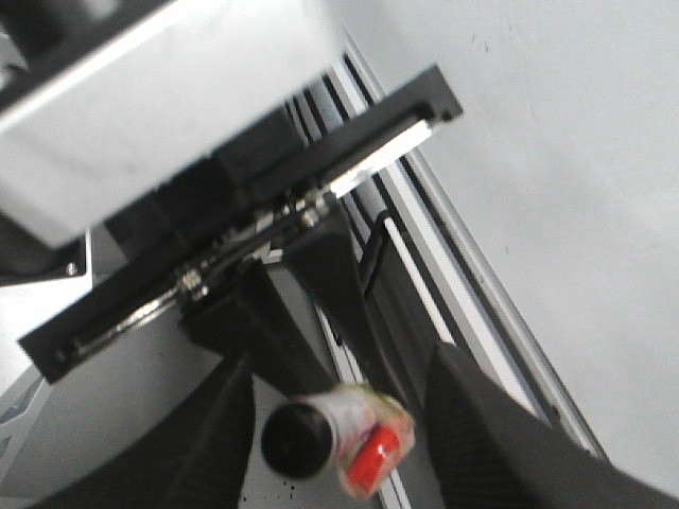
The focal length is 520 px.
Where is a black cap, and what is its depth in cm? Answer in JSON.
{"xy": [298, 434], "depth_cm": 10.7}
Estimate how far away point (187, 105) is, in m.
0.085
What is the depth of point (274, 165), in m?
0.151
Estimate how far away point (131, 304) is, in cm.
15.7
